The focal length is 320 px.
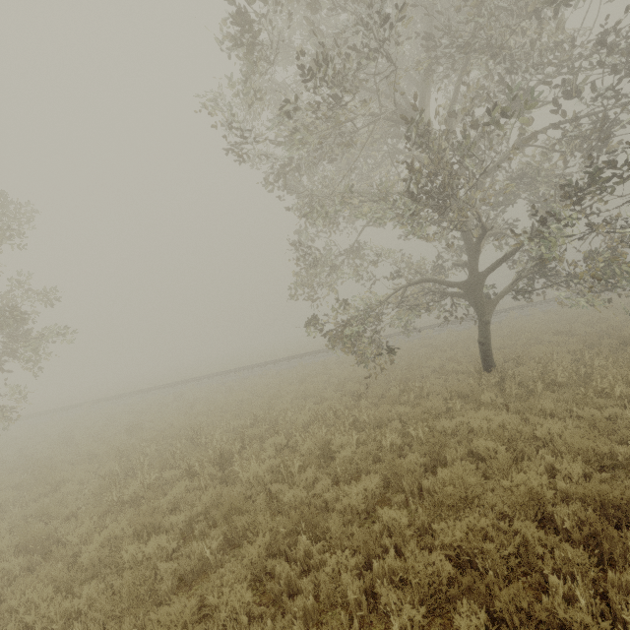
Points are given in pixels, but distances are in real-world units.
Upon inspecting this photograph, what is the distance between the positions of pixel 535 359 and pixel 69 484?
15.2 metres

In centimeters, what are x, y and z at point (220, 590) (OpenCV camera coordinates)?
(-125, 363, 415)

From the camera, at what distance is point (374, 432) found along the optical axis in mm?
7852

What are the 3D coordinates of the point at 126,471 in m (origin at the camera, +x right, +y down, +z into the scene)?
(-5.85, 4.84, 9.78)

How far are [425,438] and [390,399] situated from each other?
3.09m

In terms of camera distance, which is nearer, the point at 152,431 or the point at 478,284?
the point at 478,284

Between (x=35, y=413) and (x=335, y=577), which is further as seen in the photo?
(x=35, y=413)

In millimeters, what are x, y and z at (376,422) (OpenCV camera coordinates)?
(1775, 3109, 9086)

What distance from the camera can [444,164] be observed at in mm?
7523

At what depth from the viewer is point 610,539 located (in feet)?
12.2

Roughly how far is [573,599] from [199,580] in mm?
5079

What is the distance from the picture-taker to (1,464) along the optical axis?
13406 mm

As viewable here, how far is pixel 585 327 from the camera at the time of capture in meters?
14.5

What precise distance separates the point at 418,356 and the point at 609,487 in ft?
42.9

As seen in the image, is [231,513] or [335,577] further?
[231,513]

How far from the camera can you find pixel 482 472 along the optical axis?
19.5ft

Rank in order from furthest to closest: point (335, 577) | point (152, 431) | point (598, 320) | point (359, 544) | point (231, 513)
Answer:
point (598, 320), point (152, 431), point (231, 513), point (359, 544), point (335, 577)

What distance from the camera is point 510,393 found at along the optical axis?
28.9 ft

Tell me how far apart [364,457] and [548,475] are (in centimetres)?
341

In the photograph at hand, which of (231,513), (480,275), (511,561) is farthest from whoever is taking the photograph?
(480,275)

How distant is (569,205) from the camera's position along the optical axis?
734cm

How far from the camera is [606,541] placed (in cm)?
377
